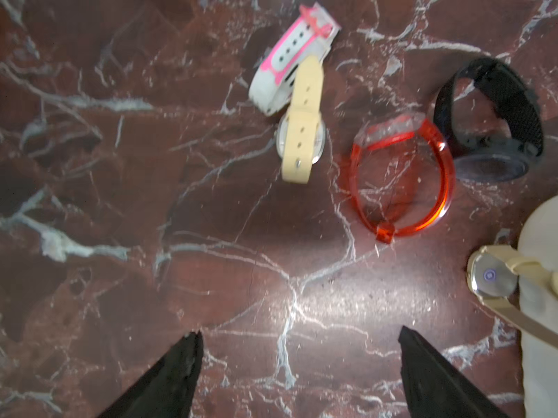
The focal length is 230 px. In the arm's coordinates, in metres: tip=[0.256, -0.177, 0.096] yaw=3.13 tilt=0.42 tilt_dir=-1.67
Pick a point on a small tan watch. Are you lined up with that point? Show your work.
Small tan watch: pixel (493, 277)
Where the gripper would land: (296, 272)
Gap right in the picture ~ 0.145 m
Gap up in the picture ~ -0.001 m
Picture right, in the arm's axes = (cos(yaw), sin(yaw)) = (cos(3.13), sin(3.13)) = (-1.000, 0.012)
Picture up, in the arm's axes = (-sin(yaw), cos(yaw)) = (-0.012, -1.000)
Move = gap right * picture right + gap up * picture up = 0.145 * (-1.000, 0.012) + (-0.001) * (-0.012, -1.000) = (-0.145, 0.003) m
Goal = tip + move = (0.256, -0.177) + (-0.145, 0.003) = (0.111, -0.174) m
Distance to move = sqrt((-0.145)**2 + 0.003**2) = 0.145 m
Lined up (within 0.02 m)? 0.145 >= 0.02, so no
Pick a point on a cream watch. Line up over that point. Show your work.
Cream watch: pixel (301, 138)
Where the gripper would land: (296, 272)
Gap right in the picture ~ 0.001 m
Gap up in the picture ~ 0.080 m
Picture right, in the arm's axes = (cos(yaw), sin(yaw)) = (cos(3.13), sin(3.13)) = (-1.000, 0.012)
Picture up, in the arm's axes = (-sin(yaw), cos(yaw)) = (-0.012, -1.000)
Move = gap right * picture right + gap up * picture up = 0.001 * (-1.000, 0.012) + 0.080 * (-0.012, -1.000) = (-0.002, -0.080) m
Goal = tip + move = (0.256, -0.177) + (-0.002, -0.080) = (0.254, -0.257) m
Distance to move = sqrt((-0.002)**2 + (-0.080)**2) = 0.080 m
Lined up to begin with (within 0.02 m)? 0.080 >= 0.02, so no
